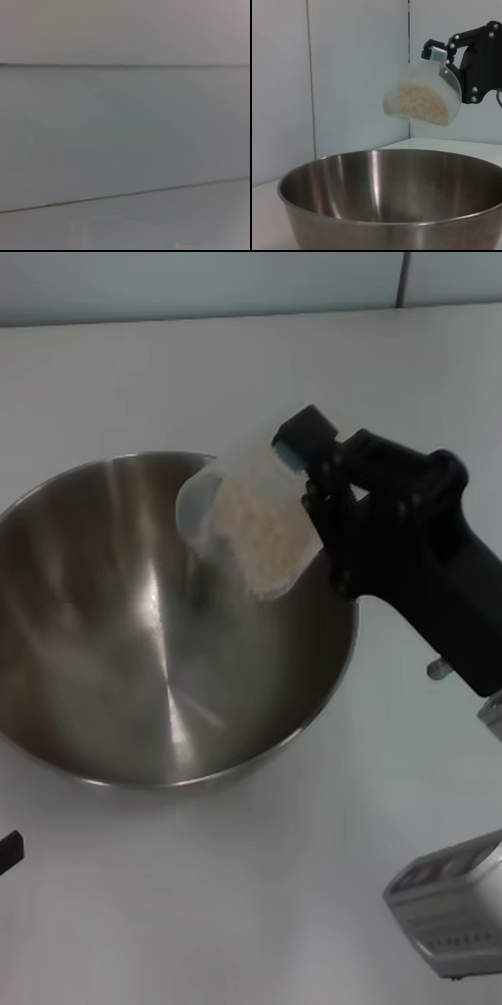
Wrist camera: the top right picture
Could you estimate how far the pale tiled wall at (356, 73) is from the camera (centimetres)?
76.5 centimetres.
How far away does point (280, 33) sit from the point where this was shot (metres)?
0.588 metres.
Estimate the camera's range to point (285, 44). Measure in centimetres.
59.8 centimetres.
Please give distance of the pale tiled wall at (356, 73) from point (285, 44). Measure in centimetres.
20.9 centimetres.
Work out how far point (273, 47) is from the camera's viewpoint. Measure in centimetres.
57.9 centimetres.
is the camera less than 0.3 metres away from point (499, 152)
No.
